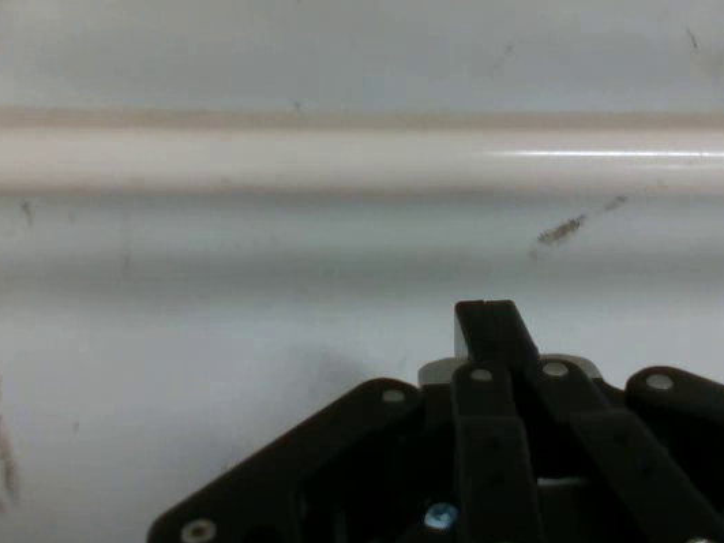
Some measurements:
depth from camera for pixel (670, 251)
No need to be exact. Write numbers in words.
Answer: twenty-eight centimetres
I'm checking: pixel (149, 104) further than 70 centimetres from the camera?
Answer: no
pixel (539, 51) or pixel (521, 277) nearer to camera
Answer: pixel (521, 277)
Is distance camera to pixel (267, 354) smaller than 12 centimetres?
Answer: no
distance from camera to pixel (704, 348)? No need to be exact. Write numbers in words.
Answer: twenty-six centimetres
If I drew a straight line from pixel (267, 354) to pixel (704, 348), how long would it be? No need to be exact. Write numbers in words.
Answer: fourteen centimetres
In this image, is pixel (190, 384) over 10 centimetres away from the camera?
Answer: yes
